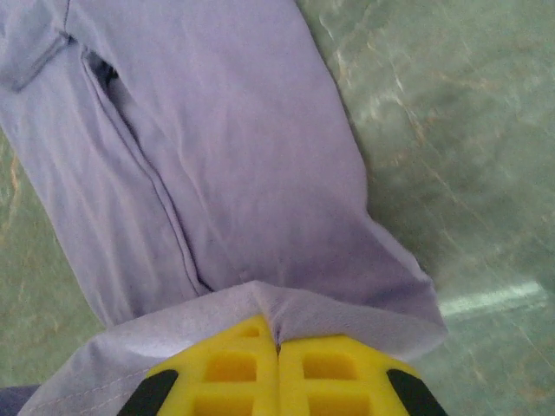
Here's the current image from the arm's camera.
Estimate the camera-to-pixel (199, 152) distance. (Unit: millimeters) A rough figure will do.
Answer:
212 mm
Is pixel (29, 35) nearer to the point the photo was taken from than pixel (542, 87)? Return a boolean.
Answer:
False
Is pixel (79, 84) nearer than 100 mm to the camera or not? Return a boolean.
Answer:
False
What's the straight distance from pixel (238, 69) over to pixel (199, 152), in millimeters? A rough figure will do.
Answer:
56 mm
